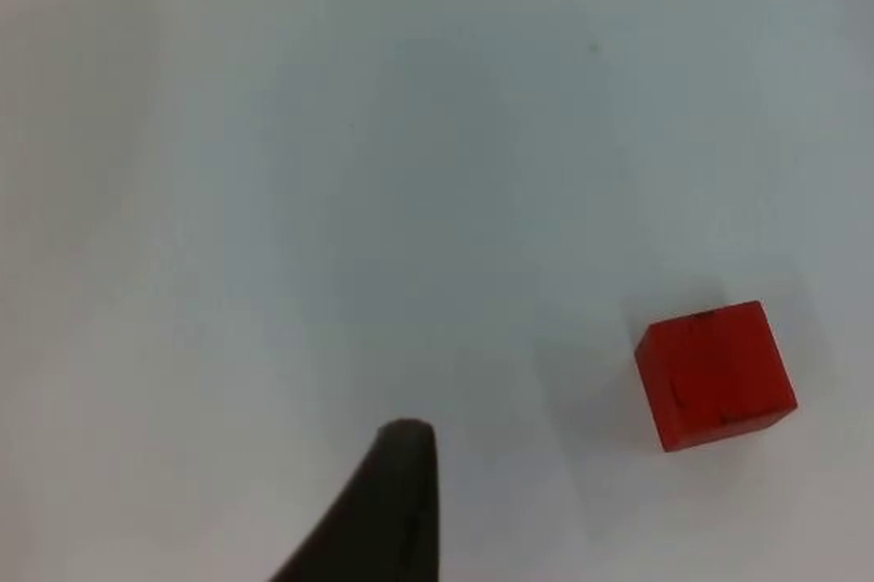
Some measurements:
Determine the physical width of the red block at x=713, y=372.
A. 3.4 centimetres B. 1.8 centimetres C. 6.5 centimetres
C.

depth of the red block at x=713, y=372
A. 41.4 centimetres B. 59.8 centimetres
A.

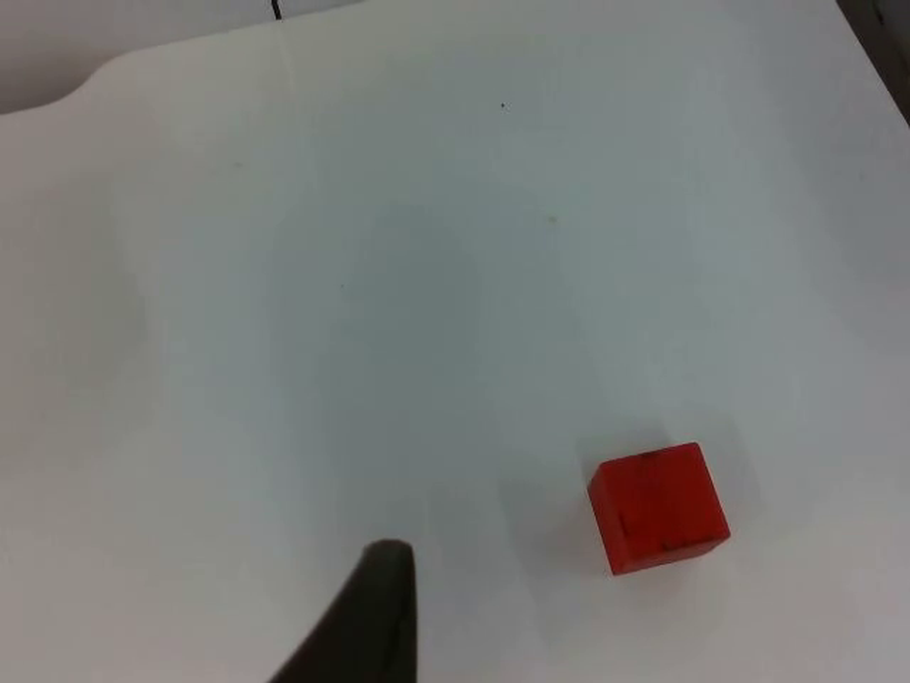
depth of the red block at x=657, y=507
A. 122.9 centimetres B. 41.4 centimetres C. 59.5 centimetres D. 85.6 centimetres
B.

